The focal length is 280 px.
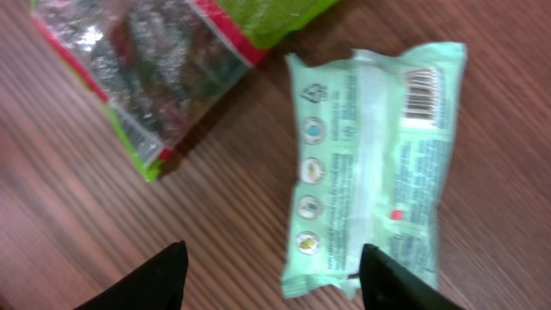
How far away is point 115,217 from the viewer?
18.0 centimetres

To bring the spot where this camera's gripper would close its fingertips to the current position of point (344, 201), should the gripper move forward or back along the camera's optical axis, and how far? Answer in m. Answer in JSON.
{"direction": "forward", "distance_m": 0.042}

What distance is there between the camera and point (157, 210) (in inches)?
6.92

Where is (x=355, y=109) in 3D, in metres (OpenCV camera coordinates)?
(0.037, -0.020, 0.126)

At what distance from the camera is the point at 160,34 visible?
0.13 meters

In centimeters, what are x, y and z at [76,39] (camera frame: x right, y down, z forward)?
(-9.7, -5.7, 13.6)

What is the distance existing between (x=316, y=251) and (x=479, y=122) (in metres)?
0.11

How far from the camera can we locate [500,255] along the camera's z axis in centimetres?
15.3

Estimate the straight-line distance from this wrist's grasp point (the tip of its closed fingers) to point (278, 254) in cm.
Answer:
7.8

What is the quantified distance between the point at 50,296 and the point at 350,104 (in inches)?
9.34

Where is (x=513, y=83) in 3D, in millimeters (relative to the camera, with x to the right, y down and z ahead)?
(124, -37, 142)

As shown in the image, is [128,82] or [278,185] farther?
[278,185]

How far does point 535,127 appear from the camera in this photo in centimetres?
14.3

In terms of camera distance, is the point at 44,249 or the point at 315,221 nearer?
the point at 315,221

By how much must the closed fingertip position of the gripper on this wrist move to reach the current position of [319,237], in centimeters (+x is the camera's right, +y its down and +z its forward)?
(2.4, 0.7, 4.5)

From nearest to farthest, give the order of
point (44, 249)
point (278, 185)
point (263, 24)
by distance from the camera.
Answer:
point (263, 24)
point (278, 185)
point (44, 249)

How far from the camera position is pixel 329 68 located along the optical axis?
130 mm

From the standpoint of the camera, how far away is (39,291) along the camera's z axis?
0.20 metres

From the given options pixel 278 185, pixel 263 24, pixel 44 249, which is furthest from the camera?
pixel 44 249

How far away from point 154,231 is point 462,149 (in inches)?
7.38

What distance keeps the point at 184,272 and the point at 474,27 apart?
176 mm

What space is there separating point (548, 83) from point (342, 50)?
0.10 m

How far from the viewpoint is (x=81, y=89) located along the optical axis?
0.569ft

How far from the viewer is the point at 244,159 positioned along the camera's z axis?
0.17m

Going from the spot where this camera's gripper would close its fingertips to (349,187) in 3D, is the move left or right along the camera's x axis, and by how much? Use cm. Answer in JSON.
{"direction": "right", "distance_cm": 3.7}

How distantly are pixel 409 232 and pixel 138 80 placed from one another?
0.504 ft

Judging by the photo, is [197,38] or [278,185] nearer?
[197,38]
